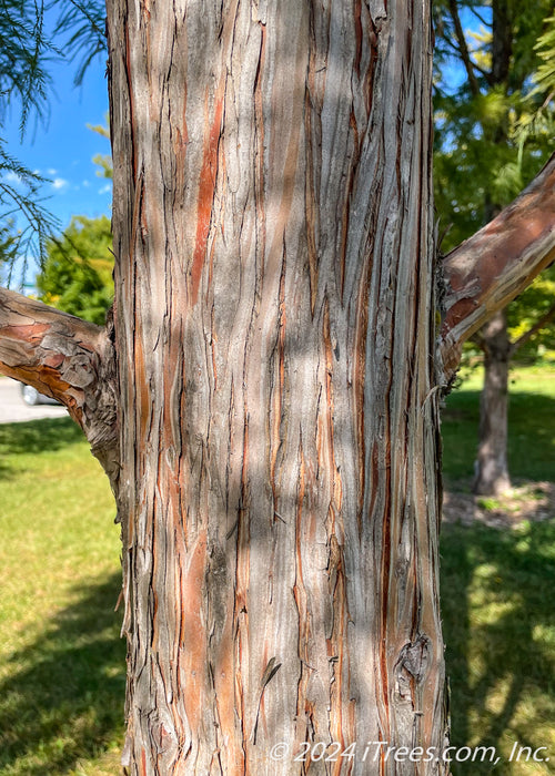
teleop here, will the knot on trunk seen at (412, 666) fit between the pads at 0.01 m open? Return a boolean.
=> False
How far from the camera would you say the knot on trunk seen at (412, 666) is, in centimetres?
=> 81.0
